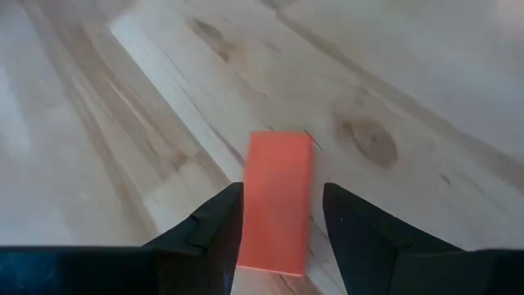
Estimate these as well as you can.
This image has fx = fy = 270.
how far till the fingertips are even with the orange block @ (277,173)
Looks like 11 mm.
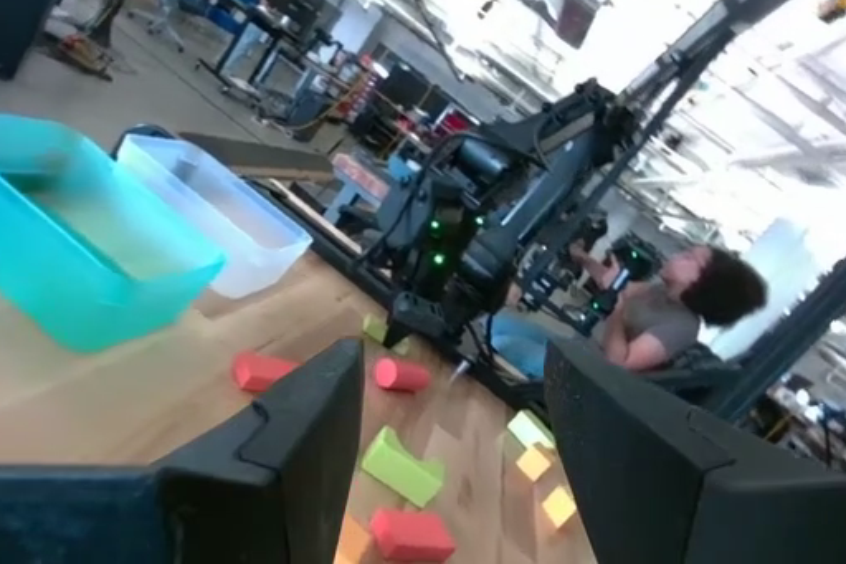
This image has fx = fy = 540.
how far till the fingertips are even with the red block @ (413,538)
Looks like 189 mm.
